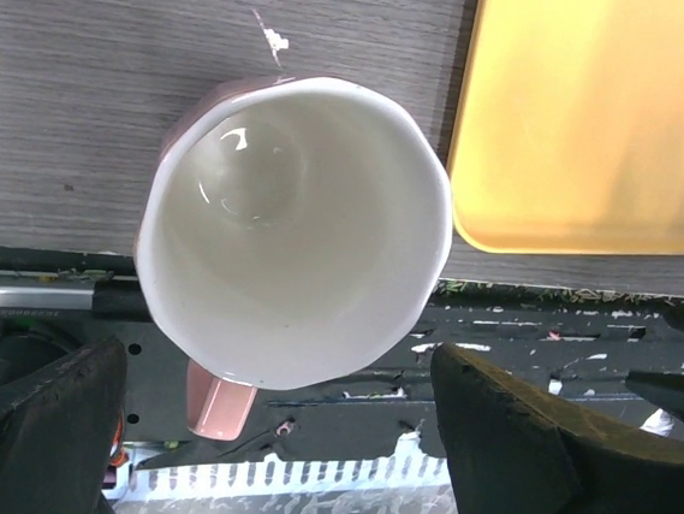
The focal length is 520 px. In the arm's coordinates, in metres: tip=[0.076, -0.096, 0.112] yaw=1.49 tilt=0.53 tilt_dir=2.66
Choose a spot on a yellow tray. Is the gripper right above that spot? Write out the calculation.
Yellow tray: at (622, 151)
Where the gripper would land: (271, 346)
Gap right in the image ≈ 0.204 m
Gap up in the image ≈ 0.042 m
Image right, in the arm's axes = (cos(yaw), sin(yaw)) = (cos(1.49), sin(1.49)) = (0.081, 0.997)
Image up, in the arm's axes = (-sin(yaw), cos(yaw)) = (-0.997, 0.081)
Move = gap right × image right + gap up × image up = 0.204 × (0.081, 0.997) + 0.042 × (-0.997, 0.081) = (-0.025, 0.207) m
New position = tip + move = (0.076, -0.096) + (-0.025, 0.207) = (0.051, 0.111) m
Length of the move = √((-0.025)² + 0.207²) = 0.209 m
Lined up (within 0.02 m)? 0.209 ≥ 0.02, so no
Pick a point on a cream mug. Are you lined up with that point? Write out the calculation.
Cream mug: at (292, 246)
Where the gripper would land: (271, 346)
Gap right in the image ≈ 0.026 m
Gap up in the image ≈ 0.007 m
Image right, in the arm's axes = (cos(yaw), sin(yaw)) = (cos(1.49), sin(1.49)) = (0.081, 0.997)
Image up, in the arm's axes = (-sin(yaw), cos(yaw)) = (-0.997, 0.081)
Move = gap right × image right + gap up × image up = 0.026 × (0.081, 0.997) + 0.007 × (-0.997, 0.081) = (-0.005, 0.026) m
New position = tip + move = (0.076, -0.096) + (-0.005, 0.026) = (0.071, -0.070) m
Length of the move = √((-0.005)² + 0.026²) = 0.026 m
Lined up (within 0.02 m)? 0.026 ≥ 0.02, so no
